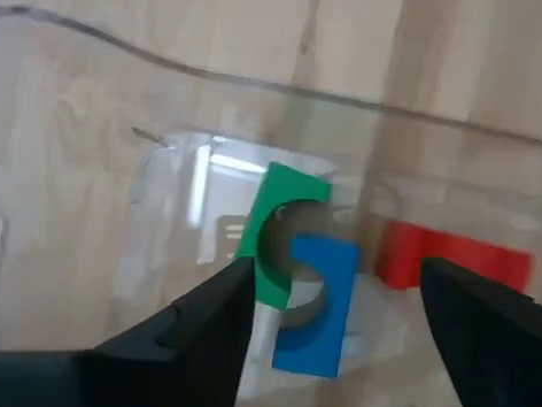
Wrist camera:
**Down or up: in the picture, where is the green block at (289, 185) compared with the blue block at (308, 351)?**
up

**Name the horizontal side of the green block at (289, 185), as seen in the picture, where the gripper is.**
right

